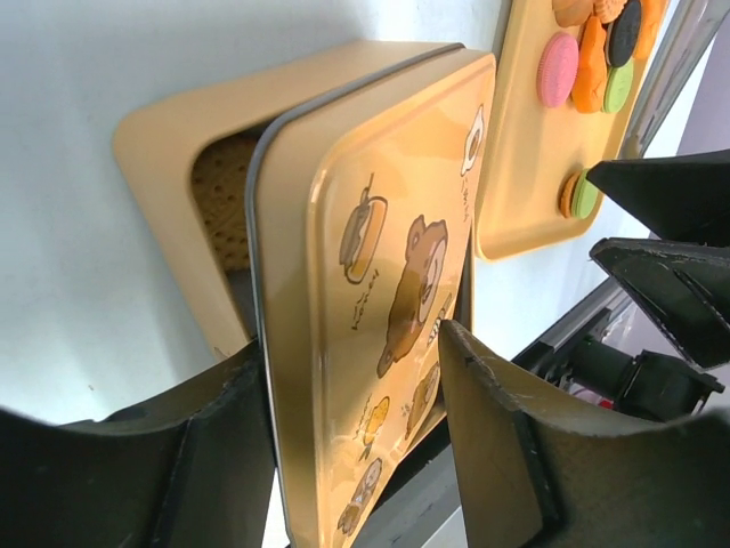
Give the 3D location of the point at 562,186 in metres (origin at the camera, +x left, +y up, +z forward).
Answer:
(-0.163, 0.076, 0.373)

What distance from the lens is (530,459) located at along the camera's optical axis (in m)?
0.07

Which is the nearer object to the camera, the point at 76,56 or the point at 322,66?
the point at 76,56

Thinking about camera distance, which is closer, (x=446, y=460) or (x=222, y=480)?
(x=222, y=480)

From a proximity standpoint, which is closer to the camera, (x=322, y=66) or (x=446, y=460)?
(x=322, y=66)

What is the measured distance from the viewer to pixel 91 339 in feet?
0.49

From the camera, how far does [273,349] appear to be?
0.11m

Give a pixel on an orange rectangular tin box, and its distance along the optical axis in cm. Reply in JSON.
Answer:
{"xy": [171, 126], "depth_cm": 11.7}

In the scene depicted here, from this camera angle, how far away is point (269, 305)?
0.330 ft

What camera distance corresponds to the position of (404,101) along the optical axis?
0.10 meters

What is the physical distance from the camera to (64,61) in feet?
0.39

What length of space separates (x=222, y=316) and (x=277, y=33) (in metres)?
0.10

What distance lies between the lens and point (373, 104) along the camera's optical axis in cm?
10.1

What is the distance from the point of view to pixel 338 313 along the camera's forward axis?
0.10 metres

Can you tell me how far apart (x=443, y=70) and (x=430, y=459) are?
34.4cm

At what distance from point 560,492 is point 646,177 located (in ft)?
0.86

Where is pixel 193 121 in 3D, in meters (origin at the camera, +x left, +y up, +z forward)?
(0.047, 0.041, 0.117)

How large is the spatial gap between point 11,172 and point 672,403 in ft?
1.92
